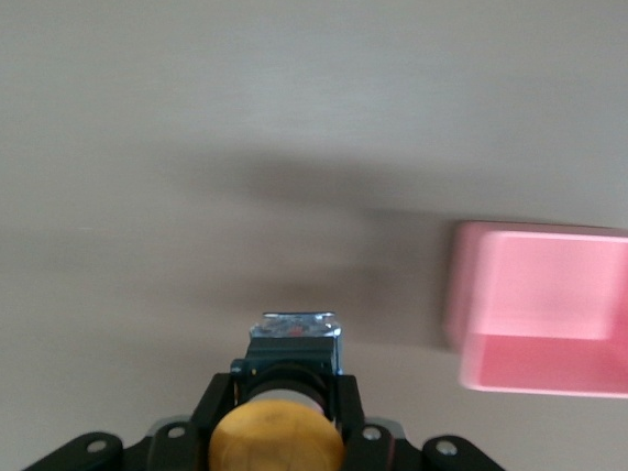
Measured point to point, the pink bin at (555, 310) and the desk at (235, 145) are 28.4 centimeters apart.
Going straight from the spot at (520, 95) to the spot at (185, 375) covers 34.0 centimeters.
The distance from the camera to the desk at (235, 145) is 31.3 centimeters.
